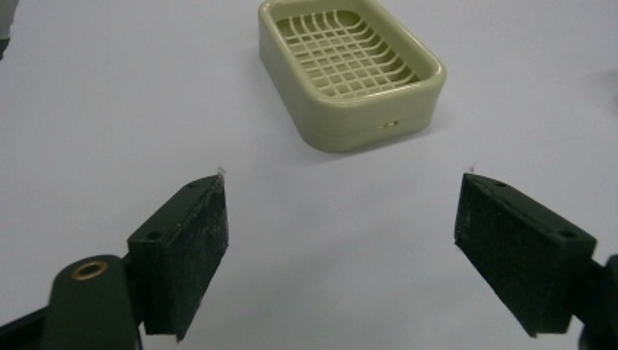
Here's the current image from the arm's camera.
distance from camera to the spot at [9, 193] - 16 centimetres
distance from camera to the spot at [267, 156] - 18 centimetres
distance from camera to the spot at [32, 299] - 13 centimetres
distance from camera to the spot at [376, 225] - 15 centimetres
